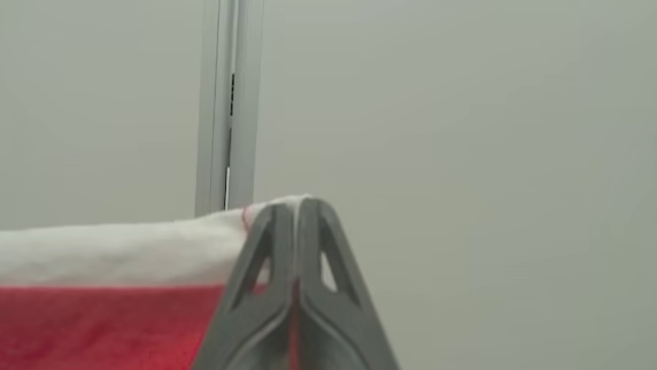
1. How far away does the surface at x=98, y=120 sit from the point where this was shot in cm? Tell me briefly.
68.5 centimetres or so.
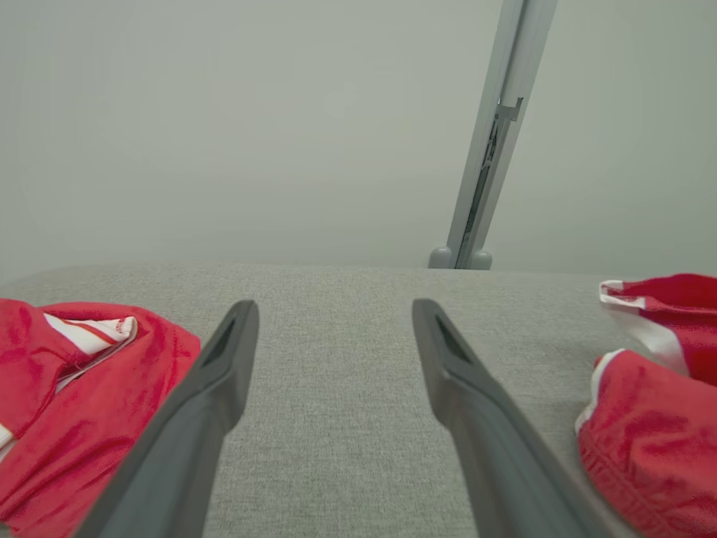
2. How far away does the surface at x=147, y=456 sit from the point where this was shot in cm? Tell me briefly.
5.9 centimetres or so.
